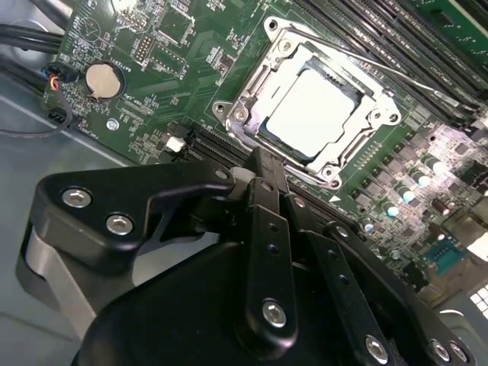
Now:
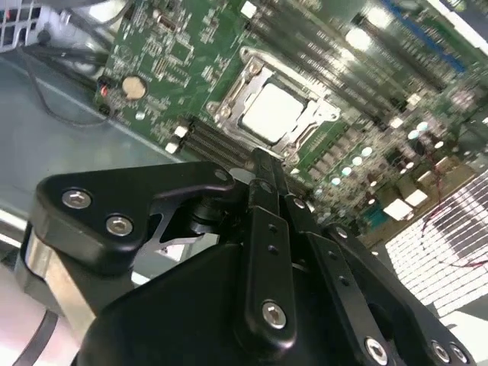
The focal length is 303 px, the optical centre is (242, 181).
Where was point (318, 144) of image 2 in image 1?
[369, 159]
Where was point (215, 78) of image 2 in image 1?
[226, 66]
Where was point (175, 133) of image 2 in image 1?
[166, 146]
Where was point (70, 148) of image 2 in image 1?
[0, 173]
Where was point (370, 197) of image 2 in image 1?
[437, 230]
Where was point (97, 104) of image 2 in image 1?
[48, 108]
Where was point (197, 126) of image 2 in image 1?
[199, 137]
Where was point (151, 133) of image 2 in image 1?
[130, 150]
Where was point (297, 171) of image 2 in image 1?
[338, 198]
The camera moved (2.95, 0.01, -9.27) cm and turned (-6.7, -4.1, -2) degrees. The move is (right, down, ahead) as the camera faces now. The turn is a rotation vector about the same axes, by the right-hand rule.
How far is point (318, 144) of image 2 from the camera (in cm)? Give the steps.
In image 1: (369, 159)
Lens distortion: small
Without the rotation = (369, 159) rotated by (6.7, 4.1, 2) degrees = (399, 127)
Shift in x = 399 - 318 = 81 px
Pixels from centre = 399 - 242 = 157 px
Depth = (focal length × move right - pixels from centre × move ahead) / shift = (303 × 2.95 - 157 × (-9.27)) / 81 = (893.85 - (-1455.39)) / 81 = 2349.24 / 81 = 29.0 cm
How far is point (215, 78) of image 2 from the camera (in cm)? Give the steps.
In image 1: (226, 66)
Lens distortion: small
Without the rotation = (226, 66) rotated by (6.7, 4.1, 2) degrees = (252, 23)
Shift in y = 23 - 78 = -55 px
Pixels from centre = 23 - 181 = -158 px
Depth = (focal length × move down - pixels from centre × move ahead) / shift = (303 × 0.01 - (-158) × (-9.27)) / (-55) = (3.03 - 1464.66) / (-55) = -1461.63 / (-55) = 26.6 cm
